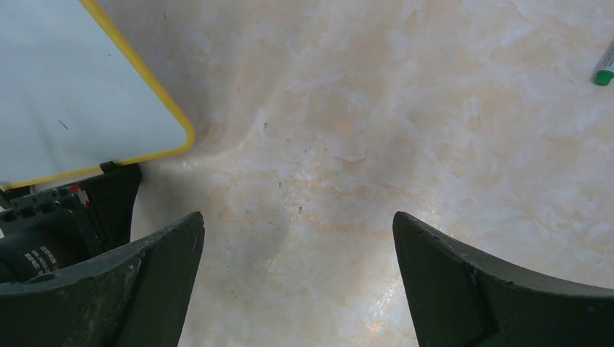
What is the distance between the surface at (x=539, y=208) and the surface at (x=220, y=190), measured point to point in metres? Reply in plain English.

Around 0.272 m.

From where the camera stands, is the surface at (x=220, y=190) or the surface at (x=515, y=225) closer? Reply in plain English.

The nearer one is the surface at (x=515, y=225).

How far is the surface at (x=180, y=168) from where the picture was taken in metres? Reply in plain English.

Maybe 0.313 m.

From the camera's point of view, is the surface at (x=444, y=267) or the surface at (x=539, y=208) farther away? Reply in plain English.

The surface at (x=539, y=208) is the more distant one.

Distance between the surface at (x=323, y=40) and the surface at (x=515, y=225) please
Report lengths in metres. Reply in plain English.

Straight line: 0.222 m.

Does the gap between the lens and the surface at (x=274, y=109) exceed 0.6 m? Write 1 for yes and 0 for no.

0

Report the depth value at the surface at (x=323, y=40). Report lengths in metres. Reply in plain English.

Around 0.277 m.

